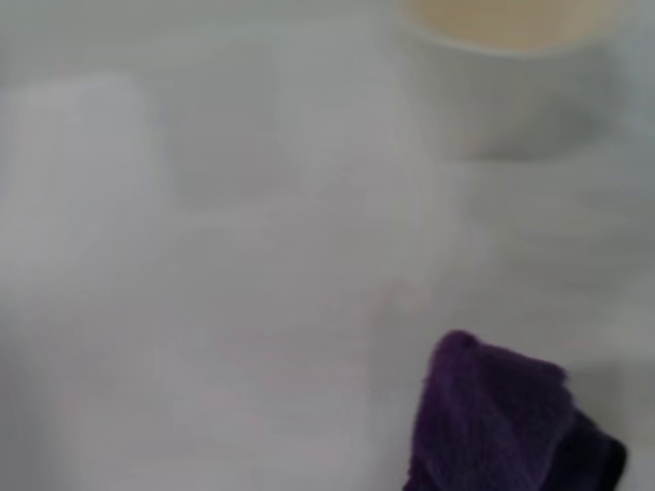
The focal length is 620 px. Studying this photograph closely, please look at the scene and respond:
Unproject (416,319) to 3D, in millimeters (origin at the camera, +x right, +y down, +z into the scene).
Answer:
(34, 31, 260)

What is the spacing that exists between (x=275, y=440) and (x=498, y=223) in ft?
0.428

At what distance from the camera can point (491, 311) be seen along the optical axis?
26.1 centimetres

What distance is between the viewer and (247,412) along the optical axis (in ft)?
0.822

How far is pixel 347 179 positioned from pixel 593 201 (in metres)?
0.108

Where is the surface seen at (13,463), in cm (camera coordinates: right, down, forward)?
(-12.5, 8.5, 24.4)

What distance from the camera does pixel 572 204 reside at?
273 mm

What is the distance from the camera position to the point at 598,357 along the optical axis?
25.5 centimetres

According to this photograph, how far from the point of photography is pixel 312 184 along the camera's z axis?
0.898 feet

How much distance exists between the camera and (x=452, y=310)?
261 millimetres

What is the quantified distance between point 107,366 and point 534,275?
0.602 ft

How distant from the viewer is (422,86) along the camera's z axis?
0.291 metres

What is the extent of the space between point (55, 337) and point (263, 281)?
0.091 metres

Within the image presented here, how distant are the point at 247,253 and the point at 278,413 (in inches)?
2.68

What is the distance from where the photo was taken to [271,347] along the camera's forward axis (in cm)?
25.8

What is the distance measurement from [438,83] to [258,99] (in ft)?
0.278

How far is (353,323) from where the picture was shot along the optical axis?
0.258 metres

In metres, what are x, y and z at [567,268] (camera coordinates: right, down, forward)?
(0.100, 0.009, 0.267)
